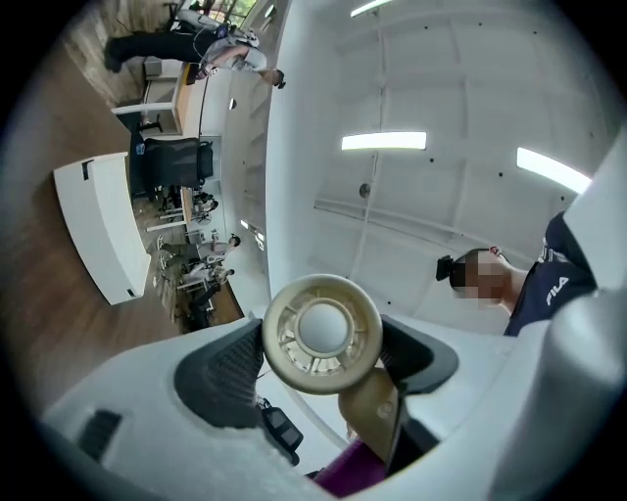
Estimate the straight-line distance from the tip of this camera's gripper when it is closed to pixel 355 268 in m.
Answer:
3.144

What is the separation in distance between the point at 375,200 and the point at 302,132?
6.764 feet

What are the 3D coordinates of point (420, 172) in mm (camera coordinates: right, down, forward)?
(1634, -1208, 1968)

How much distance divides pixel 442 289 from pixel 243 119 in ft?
24.190

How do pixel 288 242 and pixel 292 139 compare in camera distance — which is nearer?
pixel 292 139

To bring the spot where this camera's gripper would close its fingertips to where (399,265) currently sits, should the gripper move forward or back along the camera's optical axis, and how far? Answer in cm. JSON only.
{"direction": "forward", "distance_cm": 235.1}

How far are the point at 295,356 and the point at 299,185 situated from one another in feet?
10.938

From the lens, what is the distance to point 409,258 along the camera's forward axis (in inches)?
91.07

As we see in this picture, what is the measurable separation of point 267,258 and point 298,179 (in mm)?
1848

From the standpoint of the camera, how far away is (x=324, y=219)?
353.1 centimetres

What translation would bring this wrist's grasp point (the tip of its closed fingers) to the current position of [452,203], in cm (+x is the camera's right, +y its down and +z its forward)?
(197.0, -71.6, 161.2)

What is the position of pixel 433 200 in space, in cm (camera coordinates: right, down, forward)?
(177.6, -73.9, 191.8)

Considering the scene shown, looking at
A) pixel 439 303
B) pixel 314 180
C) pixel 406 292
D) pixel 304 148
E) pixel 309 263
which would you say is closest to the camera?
pixel 439 303

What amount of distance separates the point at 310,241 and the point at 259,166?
3.216 meters

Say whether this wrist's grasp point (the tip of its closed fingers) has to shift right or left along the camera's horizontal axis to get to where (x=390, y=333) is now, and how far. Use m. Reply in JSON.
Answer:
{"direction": "right", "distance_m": 0.031}

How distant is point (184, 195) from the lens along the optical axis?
6.162 feet

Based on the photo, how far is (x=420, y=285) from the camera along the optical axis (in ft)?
7.256

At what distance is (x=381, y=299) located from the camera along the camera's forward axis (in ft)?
9.223

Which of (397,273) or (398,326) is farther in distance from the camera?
(397,273)

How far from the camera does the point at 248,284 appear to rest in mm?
4414

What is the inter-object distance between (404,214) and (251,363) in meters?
2.711

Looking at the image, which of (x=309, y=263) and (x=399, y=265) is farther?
(x=309, y=263)

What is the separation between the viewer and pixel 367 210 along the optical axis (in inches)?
103.96

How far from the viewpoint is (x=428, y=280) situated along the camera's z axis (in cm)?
210.7

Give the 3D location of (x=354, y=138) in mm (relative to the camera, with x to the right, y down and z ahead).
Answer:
(500, -1573, 1824)

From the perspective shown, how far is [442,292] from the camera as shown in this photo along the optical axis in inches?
76.86

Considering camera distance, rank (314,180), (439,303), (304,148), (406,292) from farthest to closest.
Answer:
(314,180) > (304,148) > (406,292) > (439,303)
